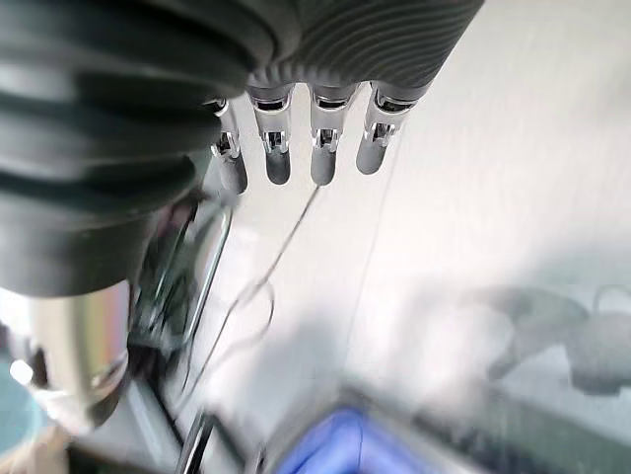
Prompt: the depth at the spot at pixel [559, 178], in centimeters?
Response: 22.5 centimeters

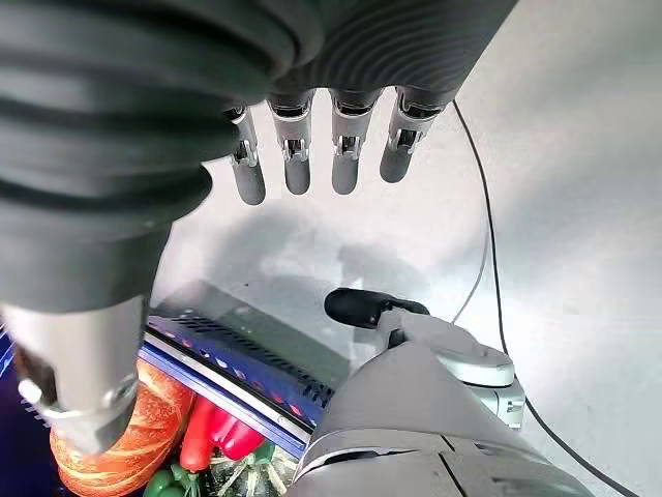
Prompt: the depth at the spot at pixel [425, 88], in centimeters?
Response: 10.5 centimeters

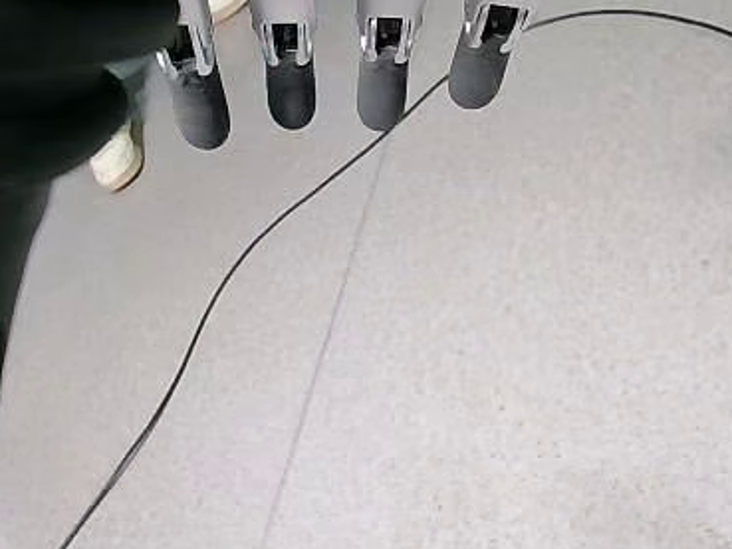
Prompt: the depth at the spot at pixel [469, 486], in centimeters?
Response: 51.6 centimeters

